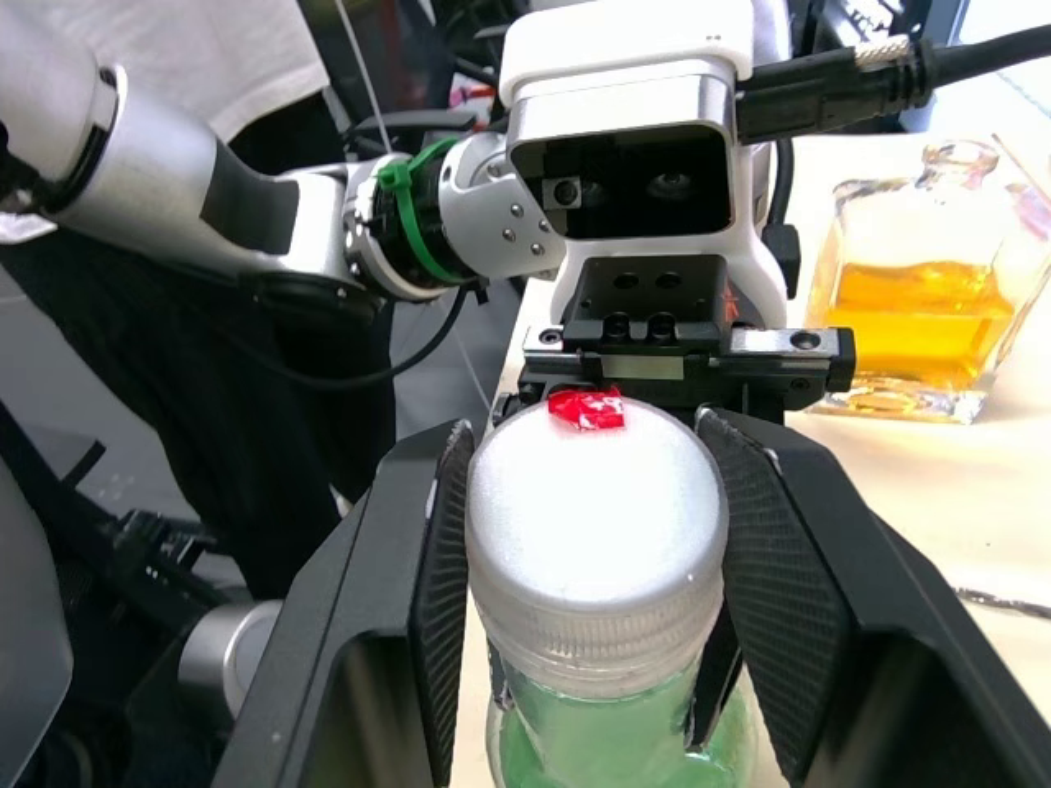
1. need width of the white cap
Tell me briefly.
33 millimeters wide.
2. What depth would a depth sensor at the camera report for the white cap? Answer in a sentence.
I'd estimate 83 millimeters.
